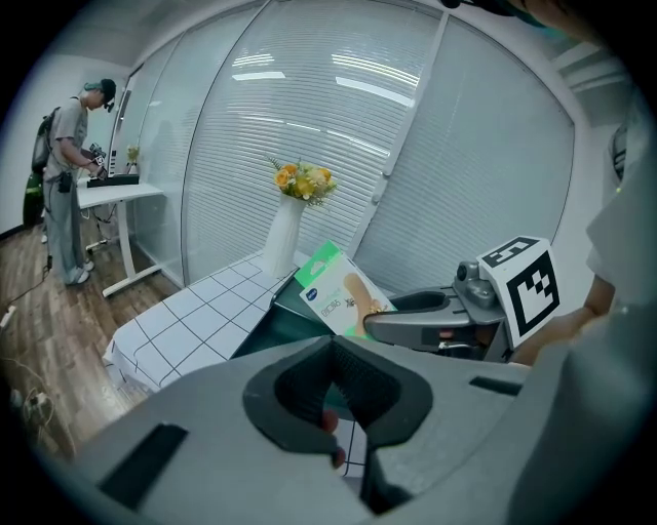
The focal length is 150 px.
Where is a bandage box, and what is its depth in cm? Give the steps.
Pixel: (339, 292)
Edge pixels: (307, 261), (363, 317)
Size in the image = √((363 - 307)² + (317 - 261)²) = 79 px
Actual size ≈ 9.2 cm
Depth = focal length × actual size / size in the image = 150 × 9.2 / 79 = 17.5 cm
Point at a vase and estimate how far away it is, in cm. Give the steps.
Pixel: (277, 263)
Edge pixels: (269, 233), (296, 239)
Size in the image = √((296 - 269)² + (239 - 233)²) = 28 px
Actual size ≈ 7.7 cm
Depth = focal length × actual size / size in the image = 150 × 7.7 / 28 = 41.2 cm
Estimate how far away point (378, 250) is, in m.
0.646
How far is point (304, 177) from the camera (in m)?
0.366
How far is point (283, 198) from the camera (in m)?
0.373
